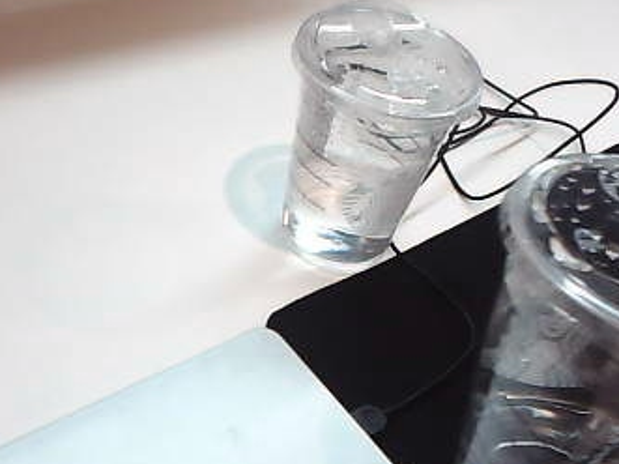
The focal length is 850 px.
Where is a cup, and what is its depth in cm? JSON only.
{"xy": [391, 83], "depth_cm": 41.9}
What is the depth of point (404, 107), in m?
0.409
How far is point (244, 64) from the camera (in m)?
0.624
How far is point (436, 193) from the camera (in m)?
0.564
